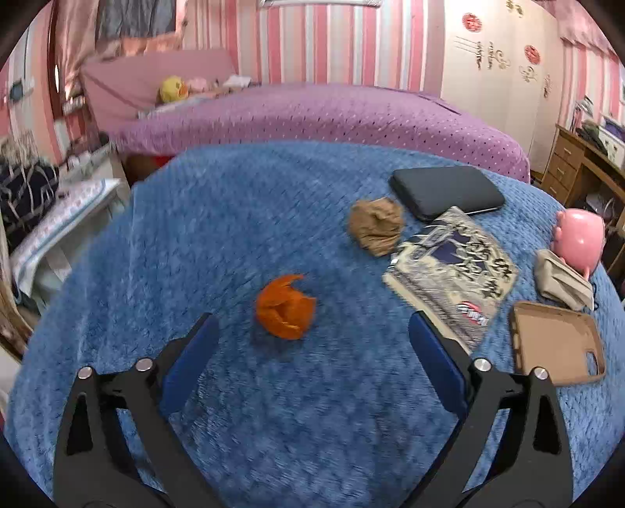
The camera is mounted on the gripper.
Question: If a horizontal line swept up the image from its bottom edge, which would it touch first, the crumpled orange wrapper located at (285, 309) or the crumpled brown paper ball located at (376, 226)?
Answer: the crumpled orange wrapper

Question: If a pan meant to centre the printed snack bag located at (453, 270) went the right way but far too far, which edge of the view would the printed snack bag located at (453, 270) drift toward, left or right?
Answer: left

